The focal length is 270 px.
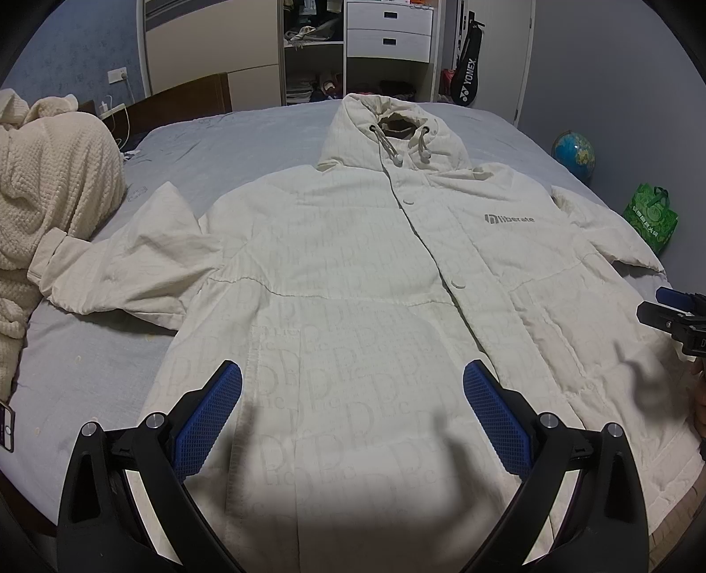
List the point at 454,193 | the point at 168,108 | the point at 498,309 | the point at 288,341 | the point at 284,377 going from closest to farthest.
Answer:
the point at 284,377 < the point at 288,341 < the point at 498,309 < the point at 454,193 < the point at 168,108

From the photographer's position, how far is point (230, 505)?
3.89 inches

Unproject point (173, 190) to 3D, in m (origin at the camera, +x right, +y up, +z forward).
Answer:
(-0.236, 0.126, 0.287)

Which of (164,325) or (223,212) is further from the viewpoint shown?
(223,212)

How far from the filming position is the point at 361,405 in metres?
0.15

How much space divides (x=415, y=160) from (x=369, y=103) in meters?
0.23

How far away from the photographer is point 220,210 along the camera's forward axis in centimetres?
32.3

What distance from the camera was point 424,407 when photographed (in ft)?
0.48

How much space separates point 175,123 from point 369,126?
3.425 feet

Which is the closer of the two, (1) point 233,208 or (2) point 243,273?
(2) point 243,273

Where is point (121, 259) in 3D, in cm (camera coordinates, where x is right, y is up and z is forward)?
(-27.0, 3.3, 23.2)

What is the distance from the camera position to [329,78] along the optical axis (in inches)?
58.80

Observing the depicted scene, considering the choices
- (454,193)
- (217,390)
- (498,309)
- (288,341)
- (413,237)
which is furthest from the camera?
(454,193)

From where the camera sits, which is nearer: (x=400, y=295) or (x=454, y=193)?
(x=400, y=295)

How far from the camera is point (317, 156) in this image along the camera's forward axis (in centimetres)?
52.1

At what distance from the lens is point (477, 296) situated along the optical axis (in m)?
0.24

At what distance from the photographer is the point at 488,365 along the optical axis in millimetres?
182

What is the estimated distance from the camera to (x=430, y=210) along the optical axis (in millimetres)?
338

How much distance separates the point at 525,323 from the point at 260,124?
871 mm

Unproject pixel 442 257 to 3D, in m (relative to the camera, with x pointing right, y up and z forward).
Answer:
(0.095, 0.031, 0.280)

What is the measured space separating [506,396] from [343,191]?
12.80 inches

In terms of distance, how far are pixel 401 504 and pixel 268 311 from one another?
0.553 ft

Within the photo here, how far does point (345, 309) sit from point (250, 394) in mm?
103
